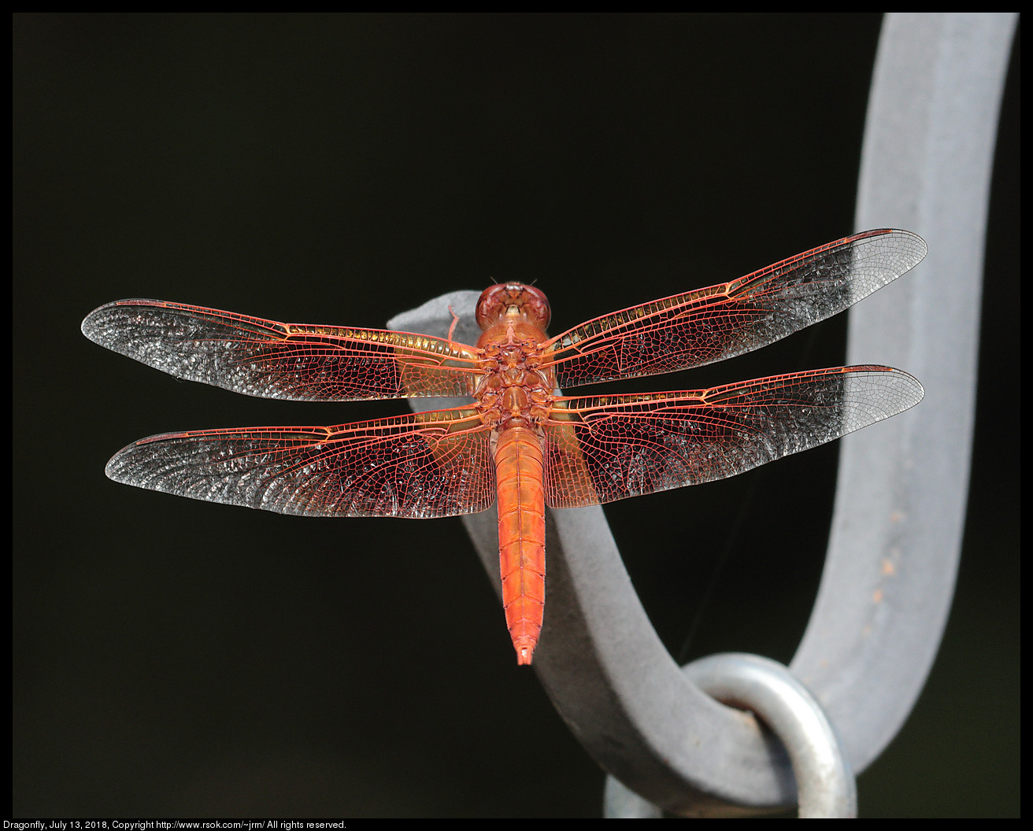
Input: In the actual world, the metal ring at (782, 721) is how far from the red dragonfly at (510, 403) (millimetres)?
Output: about 40 mm
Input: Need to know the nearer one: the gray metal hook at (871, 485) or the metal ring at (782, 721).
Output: the metal ring
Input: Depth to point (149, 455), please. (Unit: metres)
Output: about 0.134 m
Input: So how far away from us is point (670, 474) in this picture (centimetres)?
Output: about 14.0 cm
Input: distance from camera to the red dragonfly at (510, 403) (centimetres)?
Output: about 13.6 cm
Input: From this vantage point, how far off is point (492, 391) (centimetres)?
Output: about 13.6 cm
